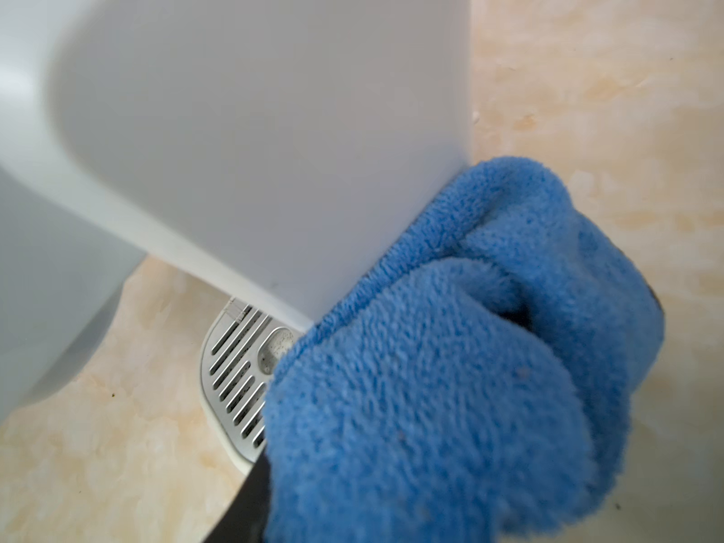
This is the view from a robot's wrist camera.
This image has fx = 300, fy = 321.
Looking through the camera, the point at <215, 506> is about 19.1cm away.
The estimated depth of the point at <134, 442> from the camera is 22.4cm.
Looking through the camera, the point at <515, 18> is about 25.5cm away.
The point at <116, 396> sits 24.3cm from the camera.
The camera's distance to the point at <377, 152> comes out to 5.8cm.
